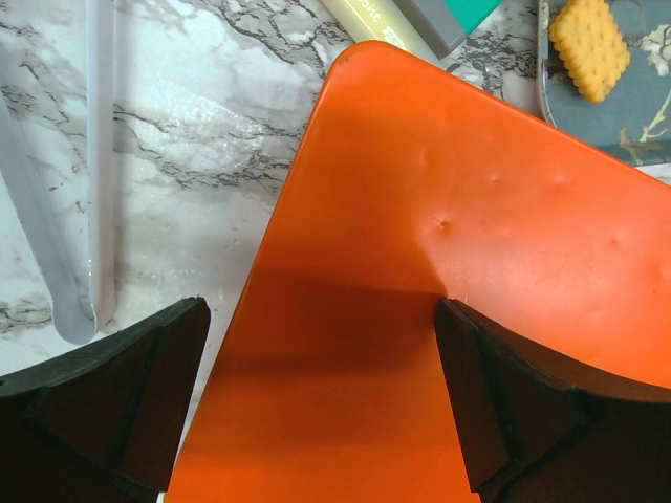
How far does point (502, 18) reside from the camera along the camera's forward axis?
20.0 centimetres

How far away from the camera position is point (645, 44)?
0.681ft

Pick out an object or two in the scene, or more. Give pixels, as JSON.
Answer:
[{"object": "clear plastic strip", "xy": [94, 158]}]

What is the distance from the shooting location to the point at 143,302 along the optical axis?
8.10 inches

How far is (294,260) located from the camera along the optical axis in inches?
5.41

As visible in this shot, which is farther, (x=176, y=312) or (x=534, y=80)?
(x=534, y=80)

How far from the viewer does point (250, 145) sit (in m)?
0.196

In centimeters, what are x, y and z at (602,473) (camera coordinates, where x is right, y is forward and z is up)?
(3.9, 6.0, -3.2)

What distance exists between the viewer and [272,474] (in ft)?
0.515

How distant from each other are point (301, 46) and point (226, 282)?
0.392 ft

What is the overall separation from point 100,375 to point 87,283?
0.142m

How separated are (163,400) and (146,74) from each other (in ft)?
0.481

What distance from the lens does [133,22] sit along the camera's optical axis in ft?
0.584

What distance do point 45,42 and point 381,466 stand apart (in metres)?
0.228

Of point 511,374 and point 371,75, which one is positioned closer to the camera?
point 511,374

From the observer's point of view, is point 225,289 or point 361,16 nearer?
point 361,16

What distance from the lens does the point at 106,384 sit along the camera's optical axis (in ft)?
0.273

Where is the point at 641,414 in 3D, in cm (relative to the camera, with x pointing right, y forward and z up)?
(3.7, 5.0, -1.9)
